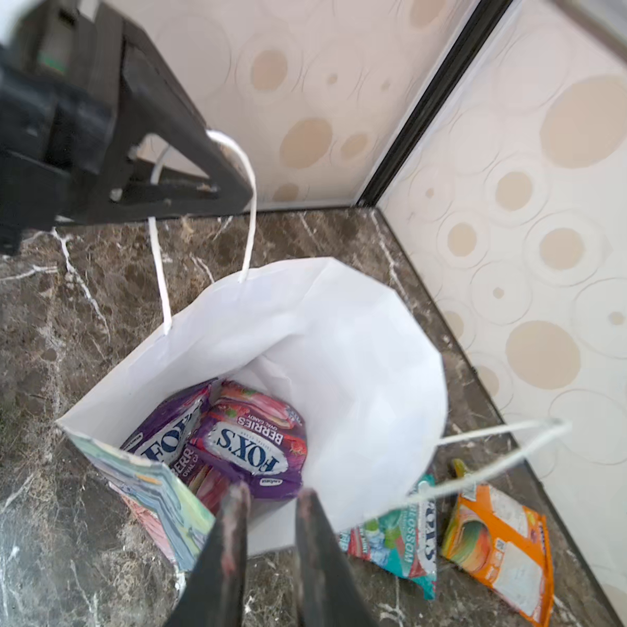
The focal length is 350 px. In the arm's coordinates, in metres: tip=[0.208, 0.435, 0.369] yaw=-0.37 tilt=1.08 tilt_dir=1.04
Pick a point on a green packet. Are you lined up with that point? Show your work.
Green packet: pixel (394, 541)
Going straight down, the gripper lands at: (173, 547)
Error right in the image ≈ 0.254 m
Error up in the image ≈ 0.005 m
Image right, in the arm's axes = (cos(yaw), sin(yaw)) = (cos(-0.37), sin(-0.37)) = (0.932, -0.362)
Image up, in the arm's axes = (-sin(yaw), cos(yaw)) = (0.362, 0.932)
Move = error right × image right + error up × image up = 0.254 × (0.932, -0.362) + 0.005 × (0.362, 0.932) = (0.239, -0.087) m
Target = tip + move = (0.208, 0.435) + (0.239, -0.087) = (0.447, 0.348) m
Length of the move = √(0.239² + (-0.087)²) = 0.254 m
Lined up (within 0.02 m)? 0.254 ≥ 0.02, so no
